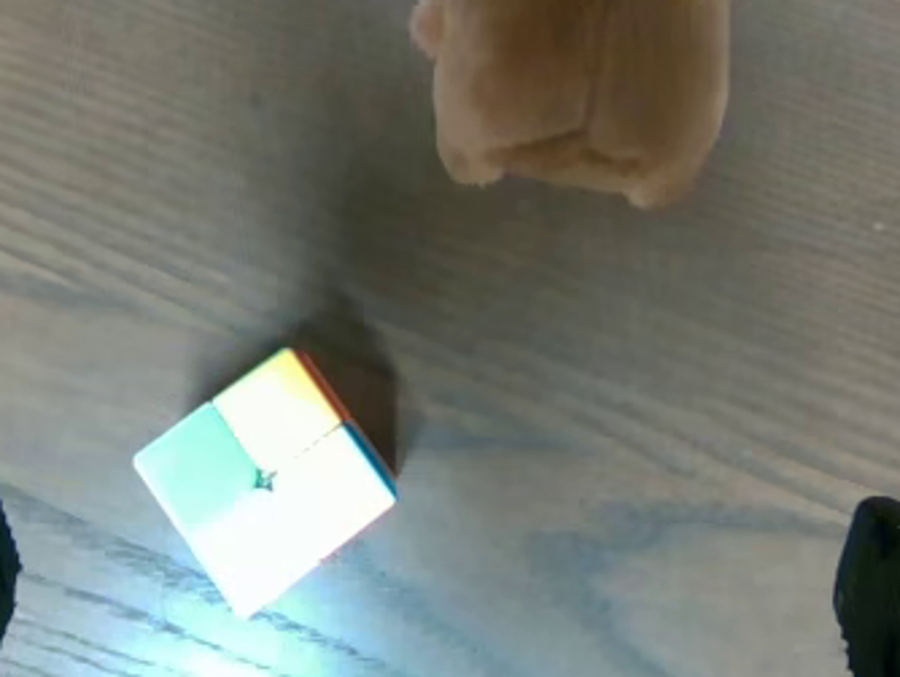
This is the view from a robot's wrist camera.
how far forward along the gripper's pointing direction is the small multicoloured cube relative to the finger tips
The small multicoloured cube is 10.2 cm ahead.
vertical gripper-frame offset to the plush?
It's 2.0 cm up.
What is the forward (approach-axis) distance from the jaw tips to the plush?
Close to 15.2 cm.
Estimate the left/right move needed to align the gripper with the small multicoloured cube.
Best guess: 3.7 cm to the left.
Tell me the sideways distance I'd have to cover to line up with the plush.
Roughly 4.1 cm to the right.
